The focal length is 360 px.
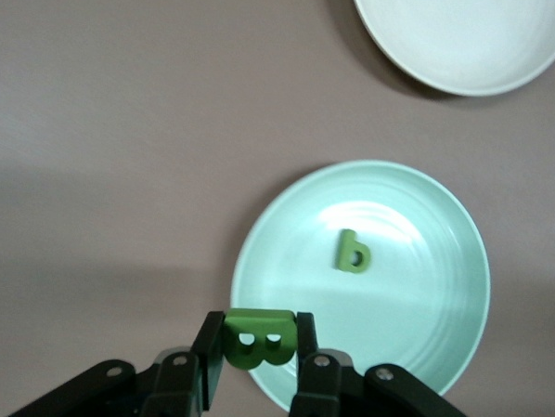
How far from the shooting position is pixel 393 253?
0.931 feet

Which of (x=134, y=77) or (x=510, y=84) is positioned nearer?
(x=134, y=77)

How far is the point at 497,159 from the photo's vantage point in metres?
0.299

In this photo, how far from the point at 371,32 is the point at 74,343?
0.309 meters

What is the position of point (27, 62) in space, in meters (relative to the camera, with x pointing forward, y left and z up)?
(0.241, 0.168, 0.098)

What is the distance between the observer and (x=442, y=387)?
0.278 m

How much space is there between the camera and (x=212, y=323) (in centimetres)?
14.8

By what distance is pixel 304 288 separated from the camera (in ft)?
0.900

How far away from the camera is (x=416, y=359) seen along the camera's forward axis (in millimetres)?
290

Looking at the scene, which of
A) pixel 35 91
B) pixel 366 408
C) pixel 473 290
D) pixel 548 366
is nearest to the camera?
pixel 366 408

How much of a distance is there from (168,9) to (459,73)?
228mm

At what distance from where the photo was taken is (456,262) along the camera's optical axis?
0.284m

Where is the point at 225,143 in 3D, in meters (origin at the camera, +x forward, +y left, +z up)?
(0.264, 0.038, 0.047)

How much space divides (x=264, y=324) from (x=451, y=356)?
210 millimetres

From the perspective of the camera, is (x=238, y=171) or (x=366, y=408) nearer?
(x=366, y=408)

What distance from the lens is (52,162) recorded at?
247 millimetres

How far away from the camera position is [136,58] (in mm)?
251

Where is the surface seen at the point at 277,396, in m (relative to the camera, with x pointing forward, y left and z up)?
(0.246, 0.000, -0.129)

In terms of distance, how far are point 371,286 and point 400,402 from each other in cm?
19.1

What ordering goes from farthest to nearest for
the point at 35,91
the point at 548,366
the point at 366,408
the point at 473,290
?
the point at 548,366 → the point at 473,290 → the point at 35,91 → the point at 366,408

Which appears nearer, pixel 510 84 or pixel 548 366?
pixel 510 84

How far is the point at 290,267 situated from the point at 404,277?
94 millimetres

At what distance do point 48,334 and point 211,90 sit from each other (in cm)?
20.7
